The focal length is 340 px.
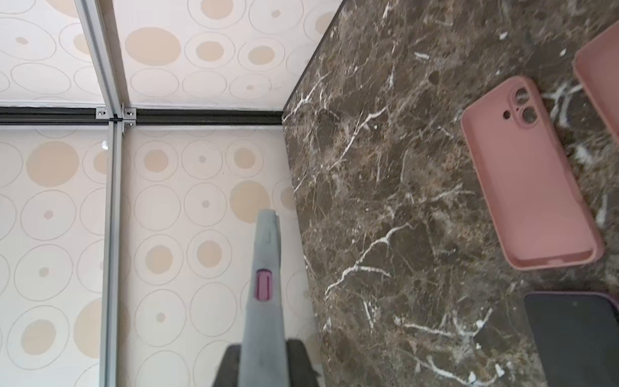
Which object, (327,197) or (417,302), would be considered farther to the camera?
(327,197)

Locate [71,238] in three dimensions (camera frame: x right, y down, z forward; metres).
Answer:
(-0.513, 0.091, 0.676)

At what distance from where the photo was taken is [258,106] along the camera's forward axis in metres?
0.89

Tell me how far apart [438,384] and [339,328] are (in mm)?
239

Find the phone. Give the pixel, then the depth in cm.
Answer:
(599, 375), 28.6 cm

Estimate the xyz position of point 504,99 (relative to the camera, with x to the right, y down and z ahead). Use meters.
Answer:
(0.176, -0.083, 0.332)

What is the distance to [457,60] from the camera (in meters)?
0.38

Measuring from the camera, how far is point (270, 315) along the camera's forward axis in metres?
0.10

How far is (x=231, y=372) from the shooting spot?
0.262 ft

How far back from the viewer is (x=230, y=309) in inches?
29.99

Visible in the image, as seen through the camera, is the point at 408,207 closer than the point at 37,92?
Yes

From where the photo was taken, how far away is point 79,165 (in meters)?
0.72

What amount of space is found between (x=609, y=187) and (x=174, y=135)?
80.4 centimetres

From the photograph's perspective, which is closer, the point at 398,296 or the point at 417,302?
the point at 417,302

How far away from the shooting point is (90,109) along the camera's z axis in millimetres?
739

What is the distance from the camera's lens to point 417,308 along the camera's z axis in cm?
46.6

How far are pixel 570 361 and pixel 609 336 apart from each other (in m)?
0.04

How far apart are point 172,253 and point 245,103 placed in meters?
0.40
